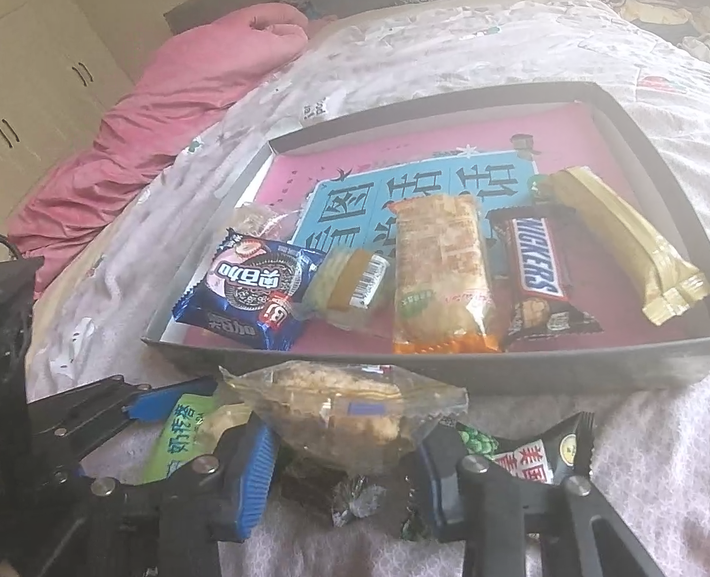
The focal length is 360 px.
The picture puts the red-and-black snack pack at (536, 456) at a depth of 9.7 cm.
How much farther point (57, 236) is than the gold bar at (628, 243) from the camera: 41.3 cm.
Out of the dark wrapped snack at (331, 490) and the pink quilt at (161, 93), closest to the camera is the dark wrapped snack.
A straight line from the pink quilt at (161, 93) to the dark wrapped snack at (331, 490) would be 75.7 cm long.
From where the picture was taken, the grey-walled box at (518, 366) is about 10.6 cm away.
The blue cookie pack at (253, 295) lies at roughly 17.3 cm from the camera.
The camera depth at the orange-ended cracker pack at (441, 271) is 14.4 cm.
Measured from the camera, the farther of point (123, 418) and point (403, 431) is point (123, 418).
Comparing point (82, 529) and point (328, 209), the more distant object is point (328, 209).
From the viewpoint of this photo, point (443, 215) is 16.4 cm away.
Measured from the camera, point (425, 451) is 8.1 cm away.
